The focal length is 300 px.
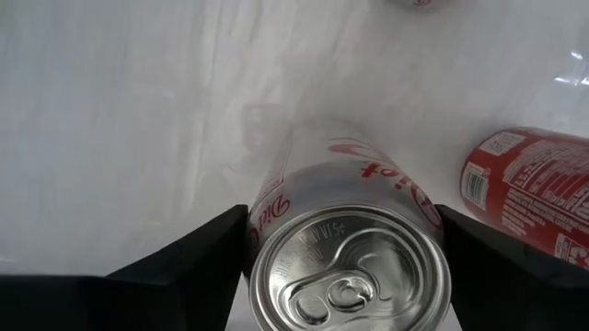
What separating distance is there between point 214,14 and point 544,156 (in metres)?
0.19

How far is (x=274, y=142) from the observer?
0.19m

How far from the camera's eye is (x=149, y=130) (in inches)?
7.63

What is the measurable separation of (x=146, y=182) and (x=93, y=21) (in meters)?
0.10

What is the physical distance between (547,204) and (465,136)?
0.229 ft

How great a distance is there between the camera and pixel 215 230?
3.34 inches

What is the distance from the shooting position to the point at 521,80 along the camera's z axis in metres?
0.17

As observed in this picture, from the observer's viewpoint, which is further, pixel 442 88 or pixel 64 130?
pixel 64 130

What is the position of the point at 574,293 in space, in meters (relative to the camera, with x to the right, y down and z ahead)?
(0.046, 0.021, 0.049)

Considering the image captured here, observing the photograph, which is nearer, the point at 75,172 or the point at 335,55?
the point at 335,55

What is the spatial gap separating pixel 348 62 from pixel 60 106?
18.7 cm

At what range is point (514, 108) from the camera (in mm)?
176

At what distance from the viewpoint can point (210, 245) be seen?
0.08 metres

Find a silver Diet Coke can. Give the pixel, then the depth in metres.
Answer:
(350, 267), 0.078 metres

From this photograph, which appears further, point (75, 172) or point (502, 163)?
point (75, 172)

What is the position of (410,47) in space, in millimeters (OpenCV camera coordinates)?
(66, -70, 172)

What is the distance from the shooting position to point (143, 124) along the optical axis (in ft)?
0.63

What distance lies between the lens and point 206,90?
18.5cm
